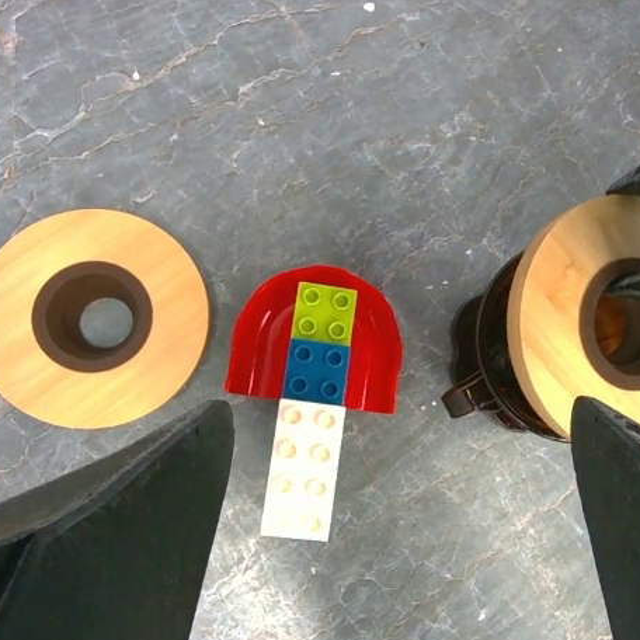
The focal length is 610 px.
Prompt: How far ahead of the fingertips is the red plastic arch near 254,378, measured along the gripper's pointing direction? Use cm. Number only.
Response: 12.0

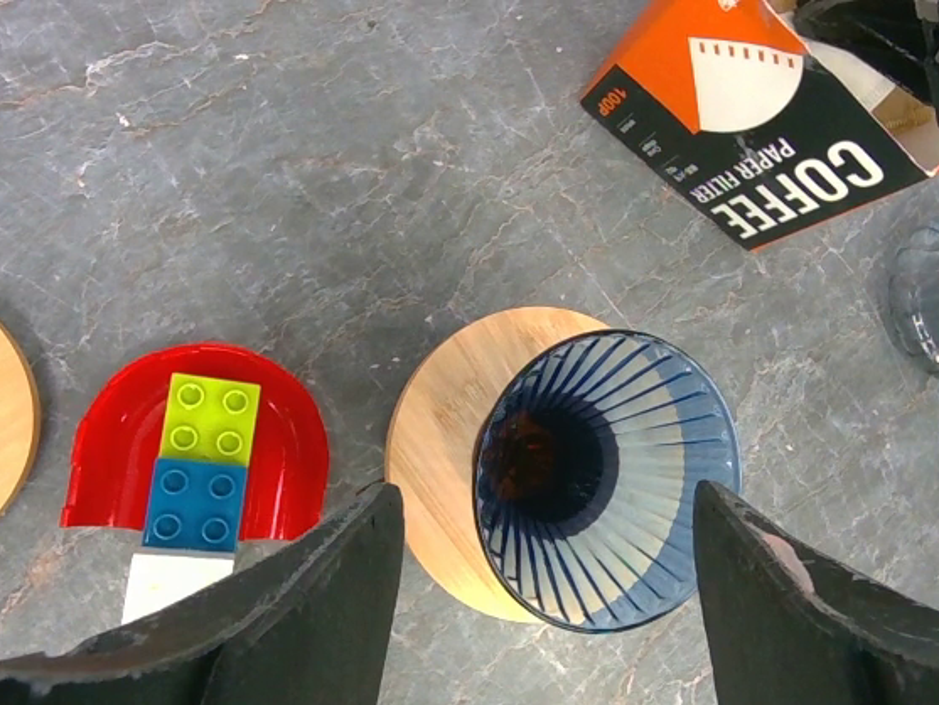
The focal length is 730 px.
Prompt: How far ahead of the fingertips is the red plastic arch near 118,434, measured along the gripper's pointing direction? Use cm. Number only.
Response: 9.4

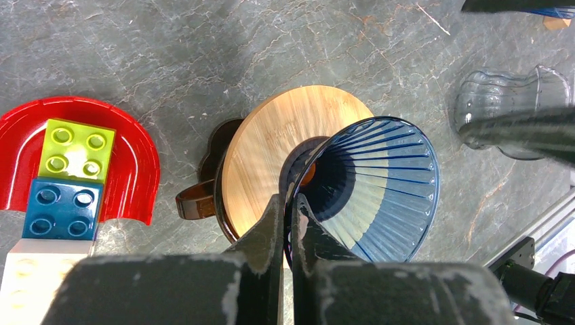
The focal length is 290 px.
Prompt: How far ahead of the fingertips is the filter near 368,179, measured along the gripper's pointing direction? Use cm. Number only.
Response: 3.3

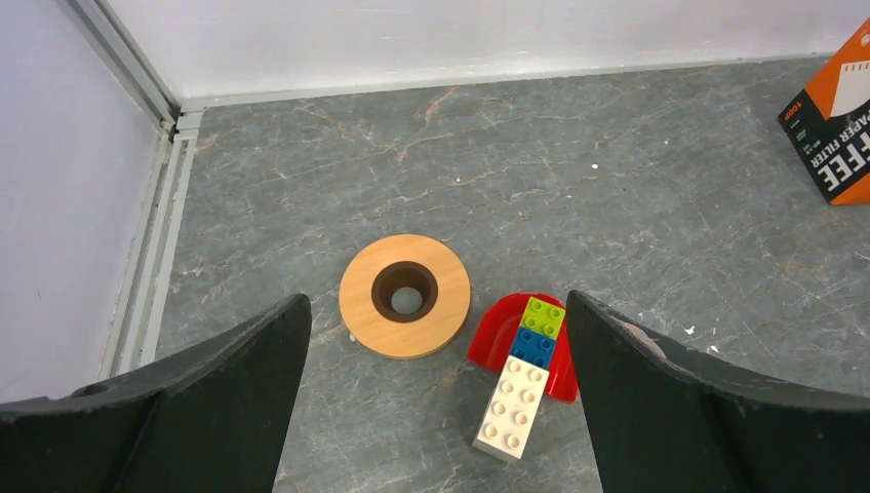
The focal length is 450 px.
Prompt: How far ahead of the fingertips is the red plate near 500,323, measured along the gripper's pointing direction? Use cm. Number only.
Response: 11.8

